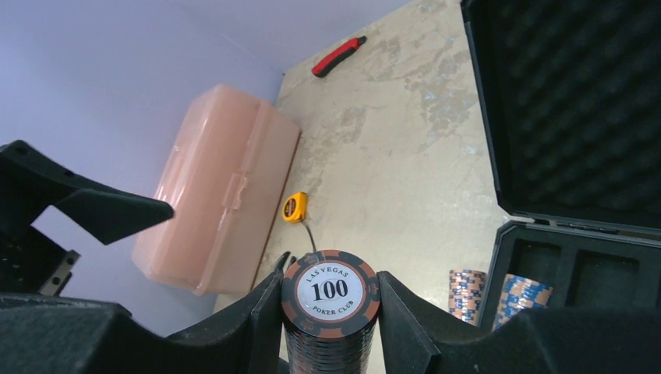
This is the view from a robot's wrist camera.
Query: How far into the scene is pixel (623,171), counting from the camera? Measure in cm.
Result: about 26.0 cm
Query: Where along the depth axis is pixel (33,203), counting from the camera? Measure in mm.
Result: about 247 mm
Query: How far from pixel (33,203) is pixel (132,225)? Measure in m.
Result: about 0.066 m
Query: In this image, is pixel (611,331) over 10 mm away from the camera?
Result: yes
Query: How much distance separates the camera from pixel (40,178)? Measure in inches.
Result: about 9.6 in
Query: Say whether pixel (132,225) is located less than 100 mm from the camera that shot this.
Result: no
